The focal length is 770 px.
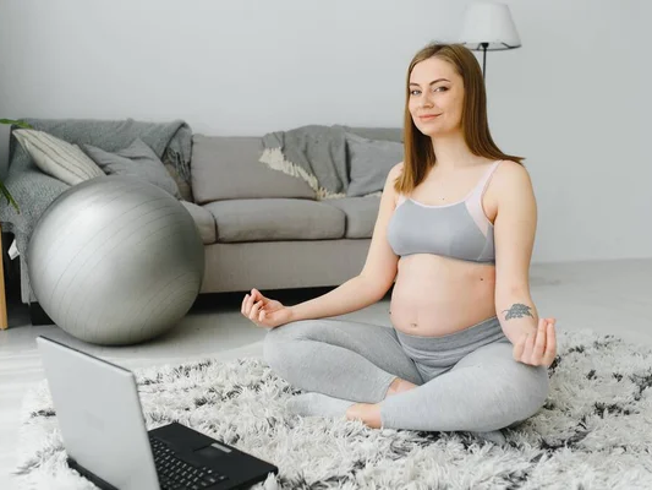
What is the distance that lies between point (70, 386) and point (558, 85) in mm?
4029

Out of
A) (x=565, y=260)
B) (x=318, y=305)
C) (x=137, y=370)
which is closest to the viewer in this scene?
(x=318, y=305)

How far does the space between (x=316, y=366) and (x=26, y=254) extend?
1.45 meters

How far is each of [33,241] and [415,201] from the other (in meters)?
1.40

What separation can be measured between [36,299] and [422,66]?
5.92 ft

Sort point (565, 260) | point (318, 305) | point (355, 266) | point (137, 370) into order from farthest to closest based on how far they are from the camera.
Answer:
point (565, 260), point (355, 266), point (137, 370), point (318, 305)

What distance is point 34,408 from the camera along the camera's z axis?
1.84m

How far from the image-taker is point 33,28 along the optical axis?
11.5 ft

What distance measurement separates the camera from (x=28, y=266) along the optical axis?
2.53 metres

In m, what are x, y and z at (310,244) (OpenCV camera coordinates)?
(-0.07, 0.00, 3.20)

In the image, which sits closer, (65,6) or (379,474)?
(379,474)

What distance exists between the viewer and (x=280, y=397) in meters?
1.88

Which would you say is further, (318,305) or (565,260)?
(565,260)

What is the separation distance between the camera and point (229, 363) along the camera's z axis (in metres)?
2.19

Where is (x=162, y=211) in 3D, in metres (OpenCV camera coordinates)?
(-0.53, -0.11, 2.47)

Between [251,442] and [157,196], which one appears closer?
[251,442]

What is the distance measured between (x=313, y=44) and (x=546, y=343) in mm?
3011

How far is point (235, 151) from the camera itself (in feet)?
11.8

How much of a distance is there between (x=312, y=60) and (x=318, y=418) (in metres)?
2.79

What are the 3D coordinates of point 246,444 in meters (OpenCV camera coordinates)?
(-0.16, 0.41, 1.57)

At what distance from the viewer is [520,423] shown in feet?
5.55

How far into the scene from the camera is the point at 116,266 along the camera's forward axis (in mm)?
2344

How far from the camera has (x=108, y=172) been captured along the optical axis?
320 cm
